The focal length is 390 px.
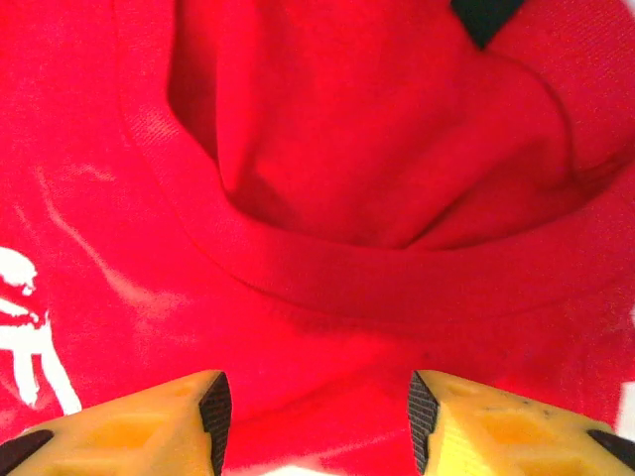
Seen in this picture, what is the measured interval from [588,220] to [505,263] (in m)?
0.02

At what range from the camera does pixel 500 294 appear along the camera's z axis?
0.353 ft

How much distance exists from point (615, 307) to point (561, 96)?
0.06m

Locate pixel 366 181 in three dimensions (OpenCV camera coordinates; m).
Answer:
(0.014, -0.017, 0.113)

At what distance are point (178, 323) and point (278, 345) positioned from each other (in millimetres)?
34

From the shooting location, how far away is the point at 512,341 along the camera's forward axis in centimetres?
10.8

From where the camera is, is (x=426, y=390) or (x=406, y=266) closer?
(x=426, y=390)

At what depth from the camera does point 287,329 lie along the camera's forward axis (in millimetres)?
117

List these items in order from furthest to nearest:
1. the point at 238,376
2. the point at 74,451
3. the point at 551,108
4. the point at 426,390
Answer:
the point at 238,376
the point at 551,108
the point at 426,390
the point at 74,451

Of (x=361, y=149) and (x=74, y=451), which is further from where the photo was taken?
(x=361, y=149)

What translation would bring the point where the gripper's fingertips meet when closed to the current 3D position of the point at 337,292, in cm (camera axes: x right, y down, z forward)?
(0.5, -2.1, 1.8)

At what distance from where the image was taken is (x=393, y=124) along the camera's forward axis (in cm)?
10.8

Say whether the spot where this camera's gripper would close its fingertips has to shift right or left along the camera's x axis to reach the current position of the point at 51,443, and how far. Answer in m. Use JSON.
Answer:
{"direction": "left", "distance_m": 0.043}

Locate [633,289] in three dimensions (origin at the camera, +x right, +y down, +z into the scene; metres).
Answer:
(0.085, 0.013, 0.104)

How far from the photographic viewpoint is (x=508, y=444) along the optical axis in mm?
61

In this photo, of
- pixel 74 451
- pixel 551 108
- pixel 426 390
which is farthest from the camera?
pixel 551 108

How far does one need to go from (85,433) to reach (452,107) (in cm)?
11.1

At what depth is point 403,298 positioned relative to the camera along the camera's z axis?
0.359 feet

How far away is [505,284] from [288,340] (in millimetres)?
64

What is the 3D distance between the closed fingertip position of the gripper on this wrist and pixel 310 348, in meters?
0.02

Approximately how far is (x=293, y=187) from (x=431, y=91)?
4.6 cm

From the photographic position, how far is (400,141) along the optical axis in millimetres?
110

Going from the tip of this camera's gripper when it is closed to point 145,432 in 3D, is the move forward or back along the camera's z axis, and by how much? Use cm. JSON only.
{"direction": "back", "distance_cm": 2.2}

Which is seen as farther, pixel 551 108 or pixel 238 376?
pixel 238 376

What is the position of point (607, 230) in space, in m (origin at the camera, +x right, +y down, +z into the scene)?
(0.076, -0.003, 0.102)

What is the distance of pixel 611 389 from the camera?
110 mm

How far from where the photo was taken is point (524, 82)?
10.3cm
